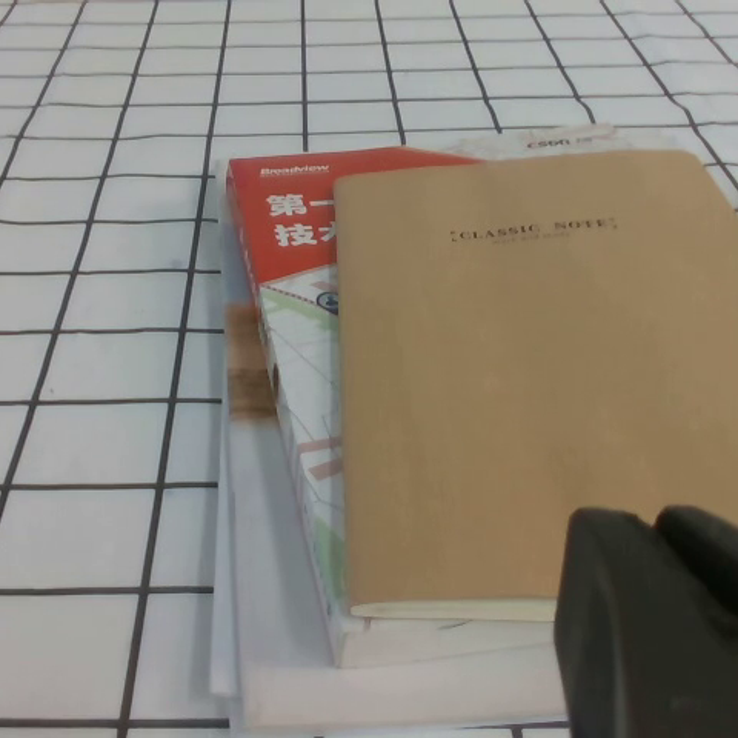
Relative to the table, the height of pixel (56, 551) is 0.0 cm.
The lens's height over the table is 22.1 cm.
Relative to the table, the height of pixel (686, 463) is 4.0 cm.
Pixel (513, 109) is 0.0 cm above the table.
